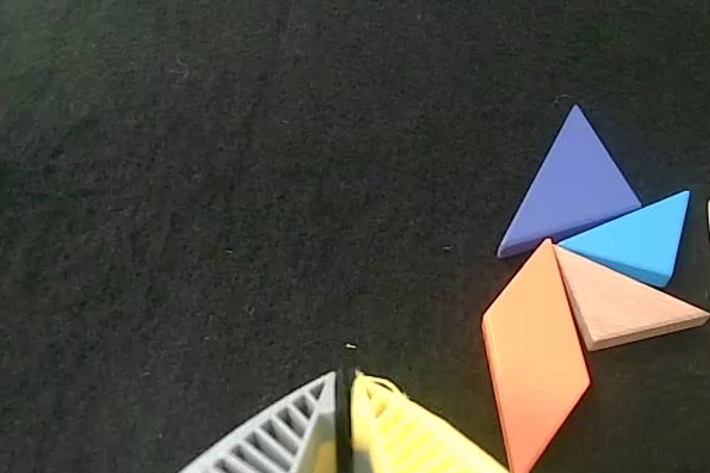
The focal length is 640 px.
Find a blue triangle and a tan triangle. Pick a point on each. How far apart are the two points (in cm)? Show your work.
Blue triangle: at (636, 243), depth ~ 18.8 cm
Tan triangle: at (618, 309), depth ~ 17.8 cm
Difference in the image plane ~ 2.1 cm
Depth difference = 18.8 - 17.8 = 1.0 cm
Distance = sqrt(difference in the image plane**2 + depth difference**2) = sqrt(2.1**2 + 1.0**2) = 2.3 cm
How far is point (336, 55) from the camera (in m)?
0.25
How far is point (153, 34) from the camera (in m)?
0.27
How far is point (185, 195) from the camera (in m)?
0.22
